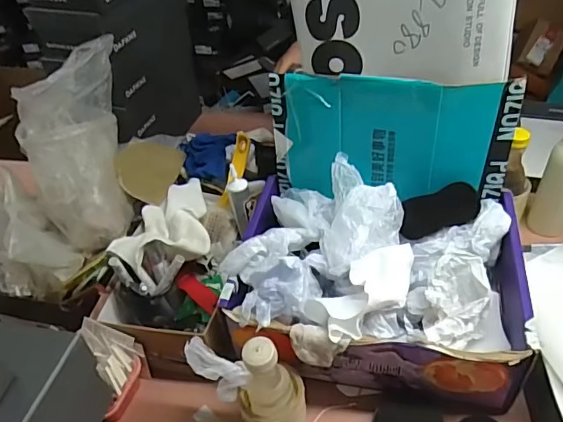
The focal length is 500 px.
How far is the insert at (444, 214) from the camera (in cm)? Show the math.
Edge pixels: (401, 224), (479, 199)
Real span ≈ 12.4 cm
Span in pixels = sqrt((479 - 401)^2 + (224 - 199)^2) = 82 px
Depth = focal length * real span / span in pixels = 500 * 12.4 / 82 = 75.6 cm
